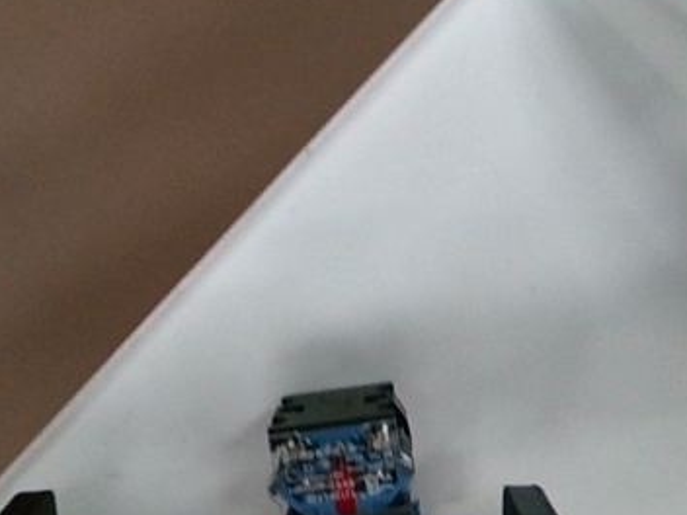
Prompt: Which is at less depth: the spot at [262, 227] or the spot at [59, 79]?
Response: spot at [262, 227]

Prompt: What is the distance between the spot at [436, 508] and the yellow button at [346, 506], measured point to point in centimeters? Leave out the unit.
Response: 4.0

Prompt: The yellow button at [346, 506] closer than 40 cm to the lens? Write 1 for yes and 0 for no.
Response: 1

Prompt: Estimate the distance between the camera and the spot at [648, 439]. Answer in centimeters. Leave out the unit.
Response: 24.5

Prompt: distance from camera to the spot at [373, 473] in centimeters? Leave out the unit.
Response: 22.4

Prompt: What's the spatial distance between the spot at [373, 473] and the spot at [600, 235] in centimeters? Leave out the unit.
Response: 9.8

Prompt: need distance the spot at [59, 79] to the spot at [646, 326]
Answer in centimeters. Leave out the unit.
Response: 32.3

Prompt: How much distance separates the camera from the spot at [646, 326] in centimeters? Leave out the unit.
Response: 23.8

